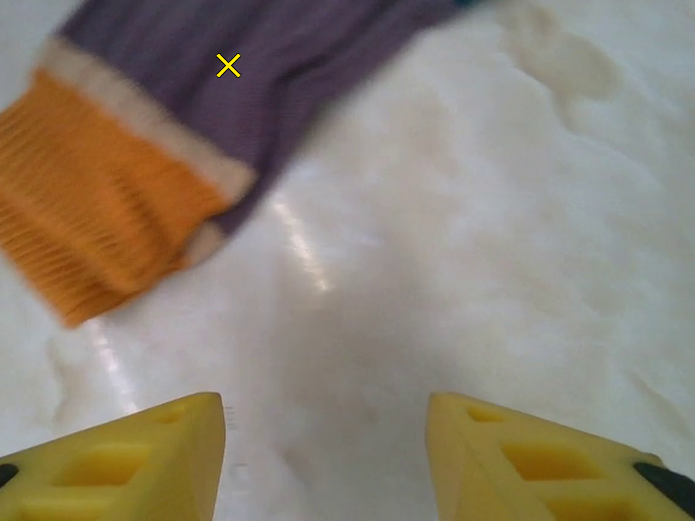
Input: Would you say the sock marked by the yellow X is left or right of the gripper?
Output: left
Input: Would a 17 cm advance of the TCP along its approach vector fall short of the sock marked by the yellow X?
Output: no
